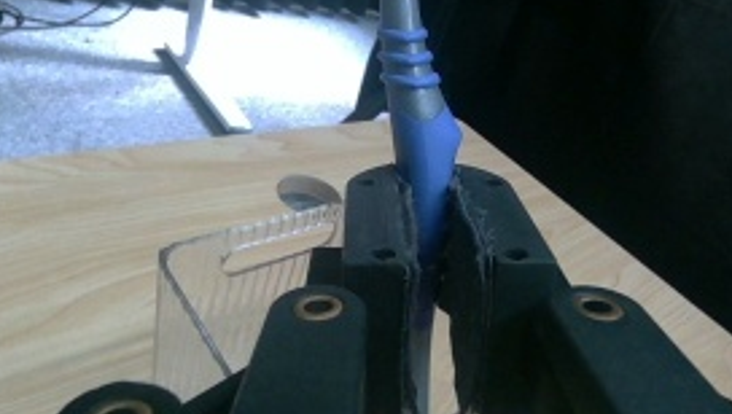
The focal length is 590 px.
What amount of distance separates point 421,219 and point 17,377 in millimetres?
240

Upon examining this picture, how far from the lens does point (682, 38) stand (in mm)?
1167

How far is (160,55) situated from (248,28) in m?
0.501

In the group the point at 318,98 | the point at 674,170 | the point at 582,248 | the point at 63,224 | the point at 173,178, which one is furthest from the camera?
the point at 318,98

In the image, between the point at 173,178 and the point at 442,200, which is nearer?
the point at 442,200

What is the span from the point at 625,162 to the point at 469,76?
1.529 ft

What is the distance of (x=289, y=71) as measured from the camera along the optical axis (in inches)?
80.12

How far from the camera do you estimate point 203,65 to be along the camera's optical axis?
180.4 centimetres

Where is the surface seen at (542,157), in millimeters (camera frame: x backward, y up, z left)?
(-1456, 125, -440)

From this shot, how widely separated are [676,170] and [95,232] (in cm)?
118.7

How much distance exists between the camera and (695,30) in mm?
1144

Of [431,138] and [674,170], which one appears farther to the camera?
[674,170]

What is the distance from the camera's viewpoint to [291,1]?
8.141 feet

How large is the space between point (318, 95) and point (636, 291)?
1.586 m

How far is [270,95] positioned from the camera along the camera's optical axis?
1.848m

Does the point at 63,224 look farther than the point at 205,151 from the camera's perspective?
No

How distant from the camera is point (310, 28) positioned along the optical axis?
242.2cm

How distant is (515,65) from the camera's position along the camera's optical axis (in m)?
1.477

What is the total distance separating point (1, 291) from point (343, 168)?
26.4cm

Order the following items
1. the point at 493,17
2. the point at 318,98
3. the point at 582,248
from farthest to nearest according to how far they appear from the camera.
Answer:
the point at 318,98 > the point at 493,17 > the point at 582,248

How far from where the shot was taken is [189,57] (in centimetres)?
177.0

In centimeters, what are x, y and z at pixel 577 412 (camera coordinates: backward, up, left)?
(-6.4, -2.3, -2.3)

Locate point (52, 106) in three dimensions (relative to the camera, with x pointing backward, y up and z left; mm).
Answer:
(-1442, 250, 777)
